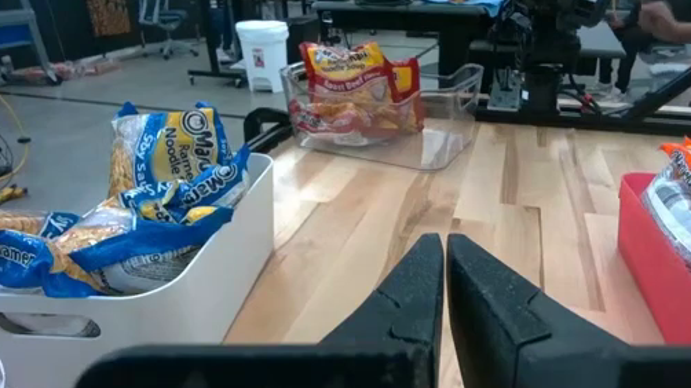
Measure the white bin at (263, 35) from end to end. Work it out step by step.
Real span: about 57.6 cm
Edges: (262, 21), (262, 84)
Apparent span = 84 - 21 = 63 px
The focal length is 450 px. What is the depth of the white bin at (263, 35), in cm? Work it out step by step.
Distance from the camera = focal length * real span / apparent span = 450 * 57.6 / 63 = 411.4 cm
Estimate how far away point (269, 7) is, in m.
4.994
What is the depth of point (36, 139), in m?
3.115
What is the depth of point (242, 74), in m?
4.595
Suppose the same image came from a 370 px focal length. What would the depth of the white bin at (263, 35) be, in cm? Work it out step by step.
Distance from the camera = focal length * real span / apparent span = 370 * 57.6 / 63 = 338.3 cm
